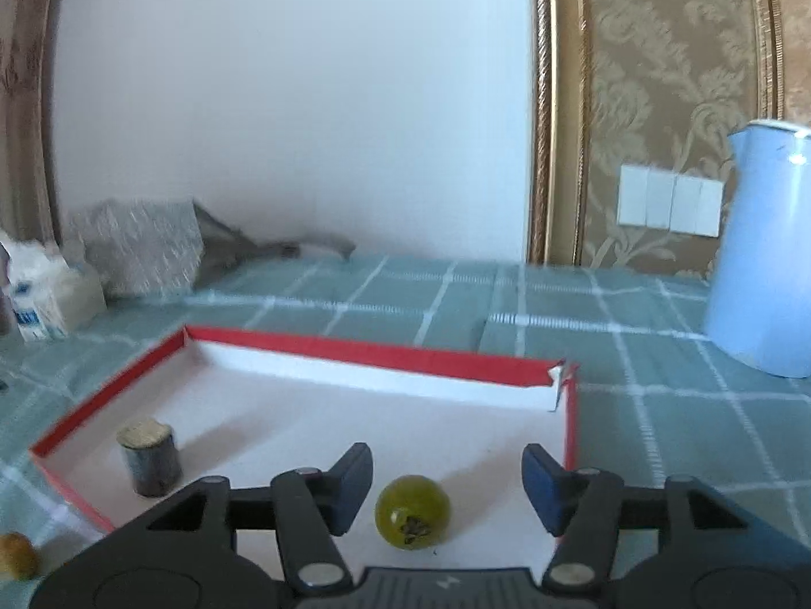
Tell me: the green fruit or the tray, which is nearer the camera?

In the depth comparison of the green fruit and the tray, the closer one is the green fruit.

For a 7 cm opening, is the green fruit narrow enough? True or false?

true

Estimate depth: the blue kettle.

The image puts the blue kettle at a depth of 28.2 cm.

